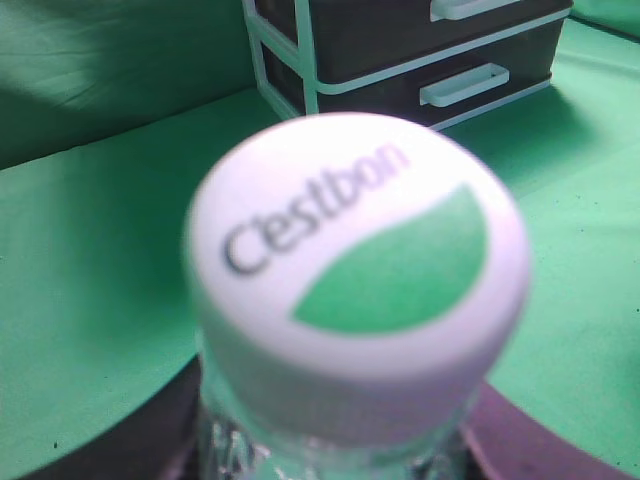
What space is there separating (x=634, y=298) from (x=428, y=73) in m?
0.299

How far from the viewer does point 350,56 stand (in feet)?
1.591

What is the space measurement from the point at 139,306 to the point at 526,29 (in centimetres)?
51.7

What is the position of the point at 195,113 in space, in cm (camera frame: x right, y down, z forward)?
(-17.2, -15.2, 68.3)

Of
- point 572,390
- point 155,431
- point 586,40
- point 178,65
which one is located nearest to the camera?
point 155,431

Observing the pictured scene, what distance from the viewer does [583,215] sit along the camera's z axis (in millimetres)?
482

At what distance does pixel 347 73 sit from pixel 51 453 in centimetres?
40.9

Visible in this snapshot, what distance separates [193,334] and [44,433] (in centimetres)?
12.4

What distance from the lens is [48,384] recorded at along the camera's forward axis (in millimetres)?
392

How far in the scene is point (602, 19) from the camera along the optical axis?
768 mm

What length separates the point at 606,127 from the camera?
58.6cm

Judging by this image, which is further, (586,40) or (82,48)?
(586,40)

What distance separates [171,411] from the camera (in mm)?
77

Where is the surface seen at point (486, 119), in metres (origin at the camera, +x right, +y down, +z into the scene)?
(0.208, -0.130, 0.618)

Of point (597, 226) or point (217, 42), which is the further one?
point (217, 42)

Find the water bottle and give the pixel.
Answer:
[360,290]

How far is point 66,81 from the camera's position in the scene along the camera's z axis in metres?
0.591

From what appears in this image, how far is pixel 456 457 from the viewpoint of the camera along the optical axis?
0.071m
